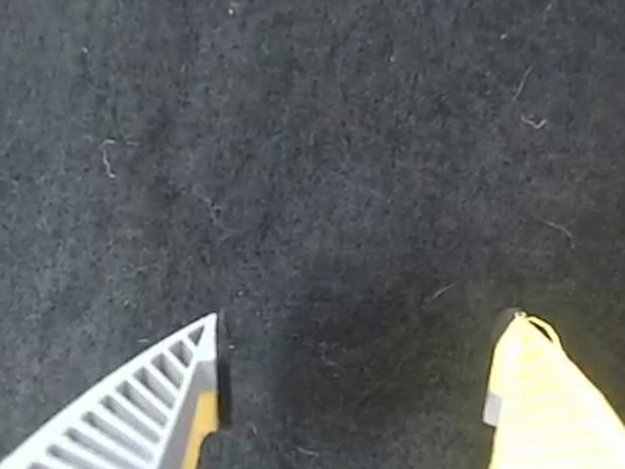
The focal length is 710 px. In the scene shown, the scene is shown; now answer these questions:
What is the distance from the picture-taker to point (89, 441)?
9.2cm

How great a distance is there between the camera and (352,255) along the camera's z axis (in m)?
0.14

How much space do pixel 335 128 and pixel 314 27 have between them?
0.02 meters

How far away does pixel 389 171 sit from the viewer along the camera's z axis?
13.9 centimetres

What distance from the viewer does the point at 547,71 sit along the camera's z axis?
138 mm

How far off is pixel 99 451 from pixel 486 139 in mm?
90

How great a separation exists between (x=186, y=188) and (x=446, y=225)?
52 mm

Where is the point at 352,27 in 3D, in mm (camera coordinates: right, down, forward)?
(8, -40, 139)

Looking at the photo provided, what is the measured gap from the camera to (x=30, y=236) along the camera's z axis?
0.14m

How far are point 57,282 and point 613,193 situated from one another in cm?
11.0

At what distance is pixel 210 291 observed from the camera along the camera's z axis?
5.57 inches

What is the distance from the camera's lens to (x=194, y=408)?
0.10 meters

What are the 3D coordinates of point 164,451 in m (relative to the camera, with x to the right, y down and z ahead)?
(-0.019, 0.028, 0.091)

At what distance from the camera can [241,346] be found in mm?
141

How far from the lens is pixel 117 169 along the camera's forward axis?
142 mm

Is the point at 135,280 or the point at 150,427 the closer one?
the point at 150,427

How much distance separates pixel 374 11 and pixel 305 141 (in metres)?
0.03

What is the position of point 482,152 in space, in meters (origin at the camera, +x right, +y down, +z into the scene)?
(0.032, -0.016, 0.139)

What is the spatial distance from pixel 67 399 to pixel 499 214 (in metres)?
0.09

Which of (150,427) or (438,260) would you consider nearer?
(150,427)
